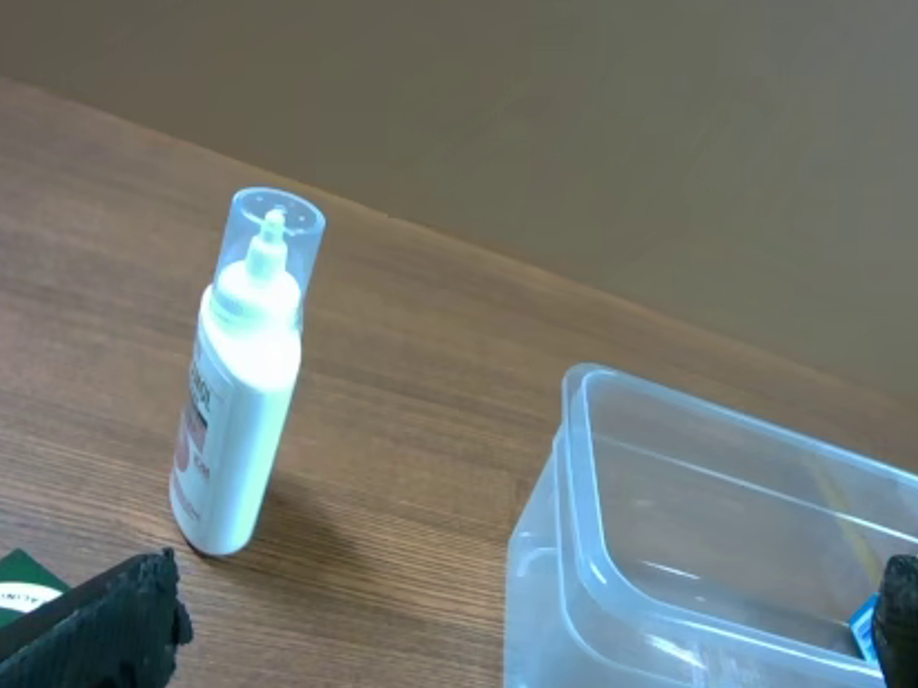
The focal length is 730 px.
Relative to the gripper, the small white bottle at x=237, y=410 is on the left.
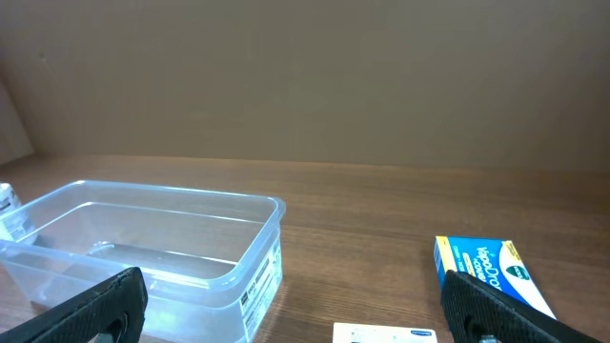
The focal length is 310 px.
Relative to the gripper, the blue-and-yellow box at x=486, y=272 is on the right.
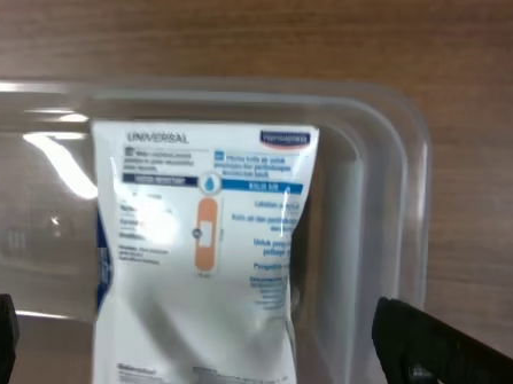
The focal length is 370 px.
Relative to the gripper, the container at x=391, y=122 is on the right.
